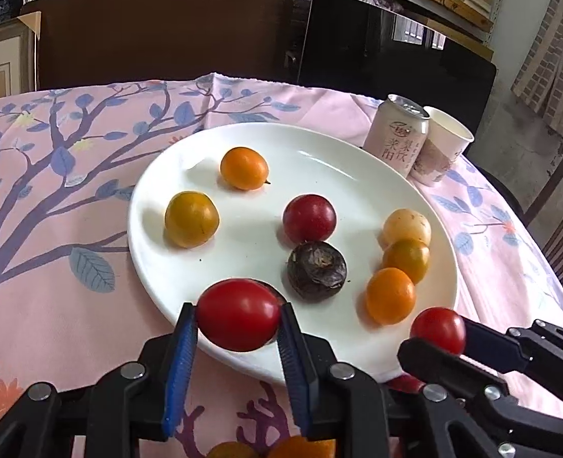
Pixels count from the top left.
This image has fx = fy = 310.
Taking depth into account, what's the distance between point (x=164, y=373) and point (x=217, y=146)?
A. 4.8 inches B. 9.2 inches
B
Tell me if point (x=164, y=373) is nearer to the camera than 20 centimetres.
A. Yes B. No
A
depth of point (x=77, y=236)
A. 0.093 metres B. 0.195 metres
B
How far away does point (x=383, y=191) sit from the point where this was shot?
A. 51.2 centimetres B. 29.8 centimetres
B
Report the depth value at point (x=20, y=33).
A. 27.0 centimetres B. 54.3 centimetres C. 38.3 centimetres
B
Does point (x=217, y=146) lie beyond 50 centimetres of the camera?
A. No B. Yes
A
